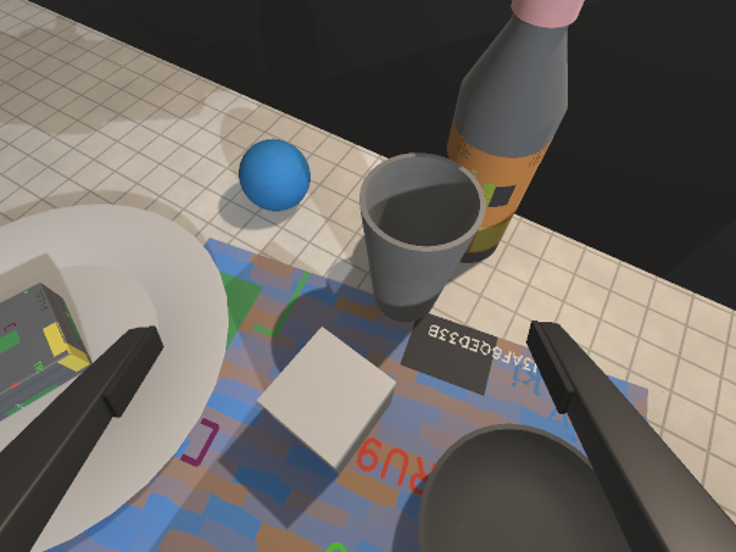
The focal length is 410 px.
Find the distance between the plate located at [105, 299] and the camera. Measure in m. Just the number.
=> 0.303
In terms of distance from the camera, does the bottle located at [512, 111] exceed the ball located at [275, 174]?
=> No
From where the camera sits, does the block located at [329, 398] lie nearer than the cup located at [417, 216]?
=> Yes
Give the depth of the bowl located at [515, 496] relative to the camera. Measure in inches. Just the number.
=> 9.5
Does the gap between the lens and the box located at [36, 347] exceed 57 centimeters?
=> No
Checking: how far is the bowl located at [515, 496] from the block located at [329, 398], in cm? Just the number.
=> 12.7
